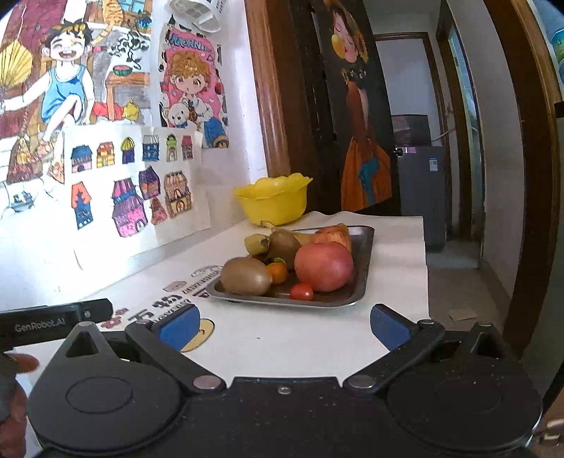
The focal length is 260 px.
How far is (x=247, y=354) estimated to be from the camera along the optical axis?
223 mm

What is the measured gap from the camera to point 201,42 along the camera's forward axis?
1.860 ft

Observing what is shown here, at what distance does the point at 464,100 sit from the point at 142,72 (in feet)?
8.005

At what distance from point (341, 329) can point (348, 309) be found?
36 millimetres

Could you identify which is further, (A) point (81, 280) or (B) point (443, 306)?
(B) point (443, 306)

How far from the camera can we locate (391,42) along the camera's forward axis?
185.3 cm

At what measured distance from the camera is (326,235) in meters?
0.366

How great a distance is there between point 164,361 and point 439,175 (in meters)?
2.126

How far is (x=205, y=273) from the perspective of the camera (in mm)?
434

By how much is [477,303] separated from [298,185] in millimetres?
1218

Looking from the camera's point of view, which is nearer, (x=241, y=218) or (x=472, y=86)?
(x=241, y=218)

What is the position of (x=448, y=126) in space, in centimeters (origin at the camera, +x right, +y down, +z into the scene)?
(150.5, -107.4, 190.3)

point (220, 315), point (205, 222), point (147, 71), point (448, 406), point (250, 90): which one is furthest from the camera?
point (250, 90)

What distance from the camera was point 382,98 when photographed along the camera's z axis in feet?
4.391

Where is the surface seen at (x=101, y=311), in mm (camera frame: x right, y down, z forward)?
(-139, 52, 160)

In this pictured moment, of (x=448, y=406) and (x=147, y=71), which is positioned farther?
(x=147, y=71)

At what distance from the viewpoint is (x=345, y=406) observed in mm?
48

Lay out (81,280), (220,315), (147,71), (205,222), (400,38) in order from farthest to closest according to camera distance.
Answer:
(400,38)
(205,222)
(147,71)
(81,280)
(220,315)

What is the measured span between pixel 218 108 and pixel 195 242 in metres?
0.393

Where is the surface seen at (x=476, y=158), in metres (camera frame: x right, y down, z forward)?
(1.698, -0.753, 1.794)

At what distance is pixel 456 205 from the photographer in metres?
2.069

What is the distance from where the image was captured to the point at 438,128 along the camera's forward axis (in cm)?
196.3

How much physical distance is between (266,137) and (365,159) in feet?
2.073
